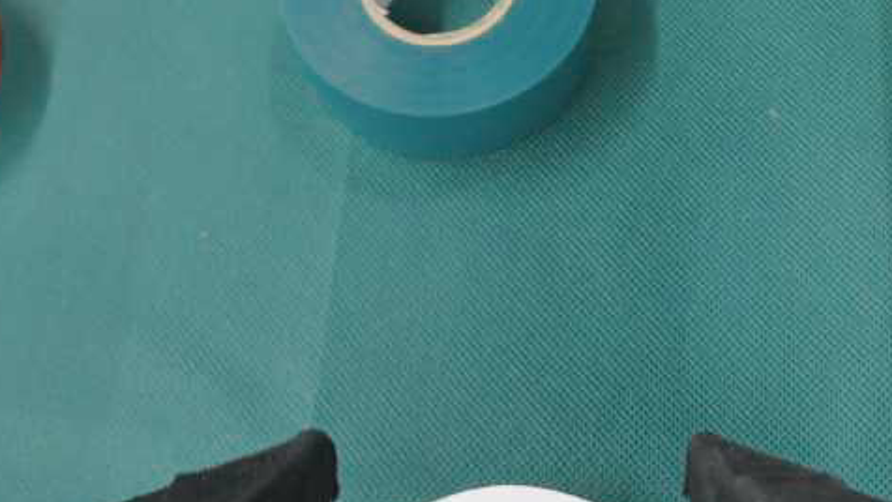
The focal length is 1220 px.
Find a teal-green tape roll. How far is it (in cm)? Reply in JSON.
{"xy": [469, 90], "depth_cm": 26.4}
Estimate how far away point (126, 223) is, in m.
0.28
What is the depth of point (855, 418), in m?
0.26
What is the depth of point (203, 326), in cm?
27.0
